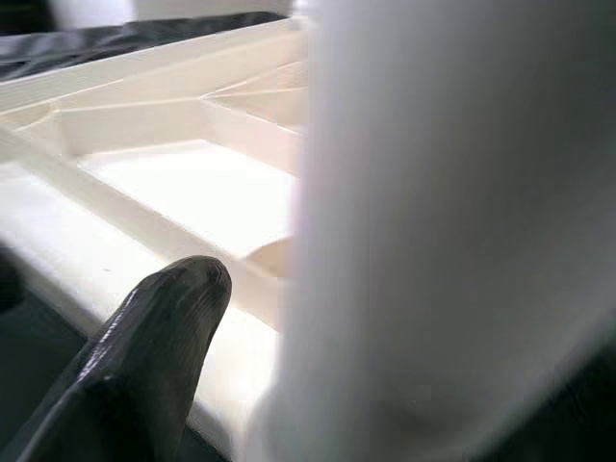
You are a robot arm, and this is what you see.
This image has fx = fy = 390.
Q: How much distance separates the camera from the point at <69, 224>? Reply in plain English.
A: Estimated at 168 millimetres.
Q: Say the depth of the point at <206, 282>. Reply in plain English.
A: About 81 millimetres from the camera.
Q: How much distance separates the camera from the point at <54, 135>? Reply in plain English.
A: 227 millimetres or so.
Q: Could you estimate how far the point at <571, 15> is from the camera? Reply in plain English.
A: Around 99 millimetres.
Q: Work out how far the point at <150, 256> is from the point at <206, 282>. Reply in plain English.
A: Close to 89 millimetres.
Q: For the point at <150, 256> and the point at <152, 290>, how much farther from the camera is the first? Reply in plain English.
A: The point at <150, 256> is farther by 86 millimetres.
